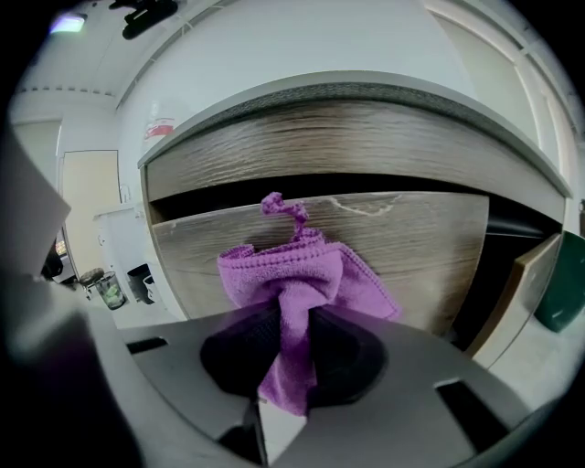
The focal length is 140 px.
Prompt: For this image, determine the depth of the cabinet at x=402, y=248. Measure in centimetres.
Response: 8.4 cm

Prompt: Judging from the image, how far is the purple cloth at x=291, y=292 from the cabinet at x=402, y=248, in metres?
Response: 0.086 m

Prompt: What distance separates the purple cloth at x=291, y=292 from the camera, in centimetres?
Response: 9.2 cm

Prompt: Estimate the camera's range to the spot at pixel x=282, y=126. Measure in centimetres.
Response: 7.8 cm

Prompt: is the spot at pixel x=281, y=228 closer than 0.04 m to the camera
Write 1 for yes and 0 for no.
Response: 0

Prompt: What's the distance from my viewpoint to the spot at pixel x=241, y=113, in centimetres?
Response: 8.0 cm

